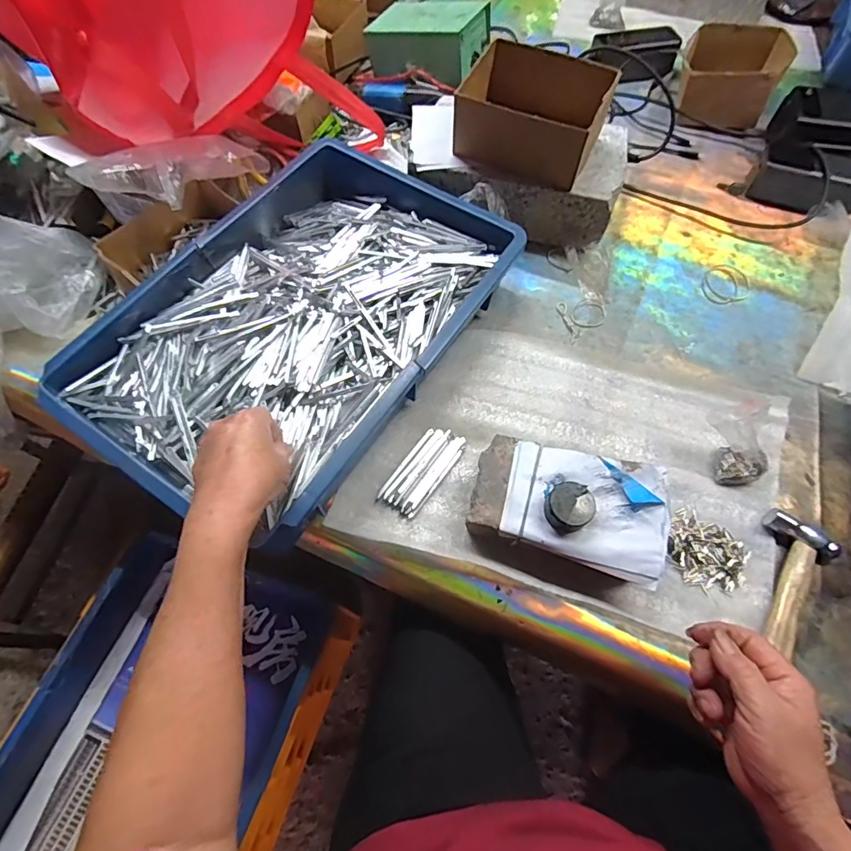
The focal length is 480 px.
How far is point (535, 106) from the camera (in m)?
0.510
